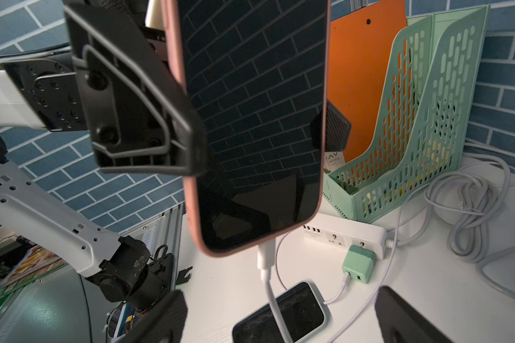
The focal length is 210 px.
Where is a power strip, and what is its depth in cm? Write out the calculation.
Pixel: (335, 231)
Opposite edges: (341, 247), (349, 219)
Apparent span = sqrt((349 - 341)^2 + (247 - 219)^2) = 29 px
Actual span: about 5.3 cm
Depth = focal length * actual span / apparent span = 210 * 5.3 / 29 = 38.4 cm
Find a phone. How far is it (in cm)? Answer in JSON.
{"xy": [248, 35], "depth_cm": 8.0}
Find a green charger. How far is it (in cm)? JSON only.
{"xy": [360, 259], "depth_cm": 34.0}
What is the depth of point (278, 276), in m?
0.394
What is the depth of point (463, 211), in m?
0.340
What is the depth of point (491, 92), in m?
0.392
